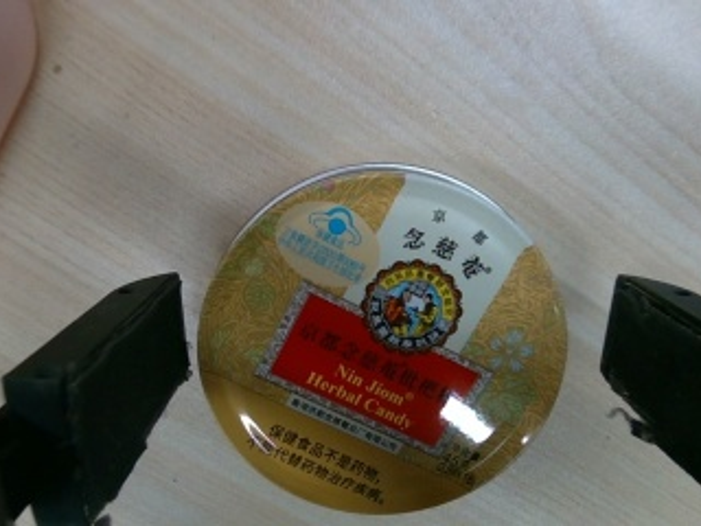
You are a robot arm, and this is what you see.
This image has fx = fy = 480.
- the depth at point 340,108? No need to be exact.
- It's roughly 10 cm from the lens.
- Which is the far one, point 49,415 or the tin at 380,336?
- The tin at 380,336, I'd say.
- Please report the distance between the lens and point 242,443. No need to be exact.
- Its depth is about 9 cm.
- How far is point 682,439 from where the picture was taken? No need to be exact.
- I'd estimate 7 cm.
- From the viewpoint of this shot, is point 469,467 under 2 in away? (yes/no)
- No
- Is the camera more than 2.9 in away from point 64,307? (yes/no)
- Yes
